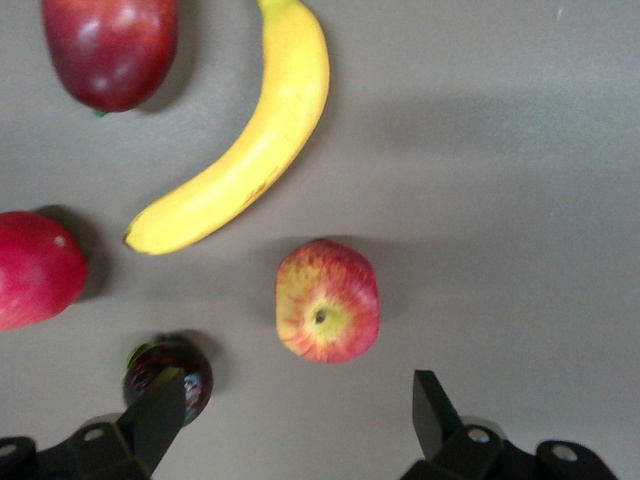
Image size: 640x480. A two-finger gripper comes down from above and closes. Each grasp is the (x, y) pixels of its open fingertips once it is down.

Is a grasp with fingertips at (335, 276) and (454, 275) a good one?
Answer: No

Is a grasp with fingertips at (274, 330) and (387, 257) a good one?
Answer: Yes

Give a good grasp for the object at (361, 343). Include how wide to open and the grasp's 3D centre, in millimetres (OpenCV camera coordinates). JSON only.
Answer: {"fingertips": [[265, 296], [390, 294]], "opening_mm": 81, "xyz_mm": [3, 33, 250]}

